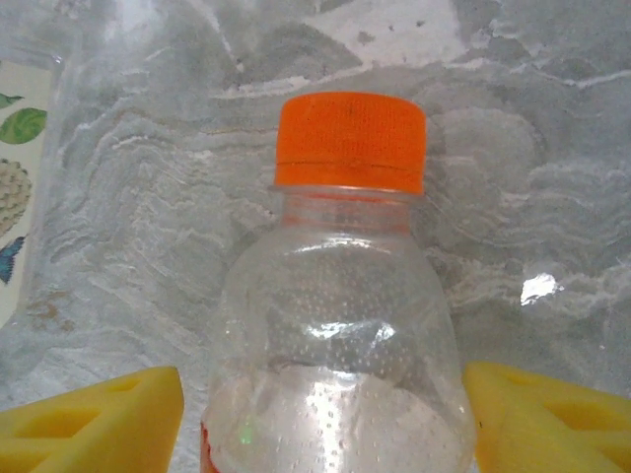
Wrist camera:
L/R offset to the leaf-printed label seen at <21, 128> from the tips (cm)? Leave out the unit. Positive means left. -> 8.8
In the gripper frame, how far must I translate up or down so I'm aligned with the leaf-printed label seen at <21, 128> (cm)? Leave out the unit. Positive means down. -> -5.3
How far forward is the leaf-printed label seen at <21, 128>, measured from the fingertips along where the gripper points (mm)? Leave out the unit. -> 46
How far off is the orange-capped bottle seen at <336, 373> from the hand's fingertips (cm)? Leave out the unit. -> 1.8
